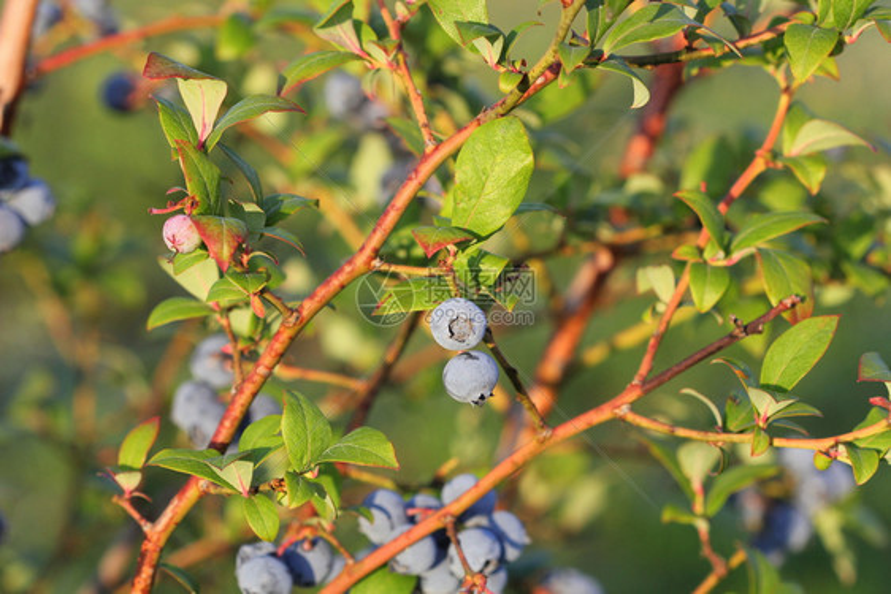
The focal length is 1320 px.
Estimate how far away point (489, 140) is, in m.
0.274
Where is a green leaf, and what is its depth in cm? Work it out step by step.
Position in the image: (492, 176)
Edge pixels: (473, 230), (512, 118)
Size in pixels = sqrt((512 - 473)^2 + (230 - 118)^2) = 119 px
Physical size: about 2.5 cm
Distance from the camera = focal length * physical size / size in pixels = 1320 * 2.5 / 119 = 27.7 cm
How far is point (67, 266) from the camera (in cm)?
50.2
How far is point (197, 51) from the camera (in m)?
0.440
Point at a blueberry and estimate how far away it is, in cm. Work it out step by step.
Position in the image: (197, 412)
Edge pixels: (191, 382), (205, 447)
Size in pixels = sqrt((205 - 191)^2 + (447 - 382)^2) = 66 px
Physical size: about 1.8 cm
Distance from the camera = focal length * physical size / size in pixels = 1320 * 1.8 / 66 = 36.0 cm
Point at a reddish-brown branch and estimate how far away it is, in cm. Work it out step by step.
Position in the image: (124, 40)
Edge pixels: (37, 65), (224, 16)
Size in pixels = sqrt((224 - 37)^2 + (65 - 16)^2) = 193 px
Physical size: about 5.9 cm
Distance from the camera = focal length * physical size / size in pixels = 1320 * 5.9 / 193 = 40.4 cm
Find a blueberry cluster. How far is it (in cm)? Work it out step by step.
Position in the image: (793, 506)
Edge pixels: (752, 544), (842, 464)
Size in pixels = sqrt((842 - 752)^2 + (544 - 464)^2) = 120 px
Physical size: about 4.0 cm
Distance from the camera = focal length * physical size / size in pixels = 1320 * 4.0 / 120 = 44.0 cm
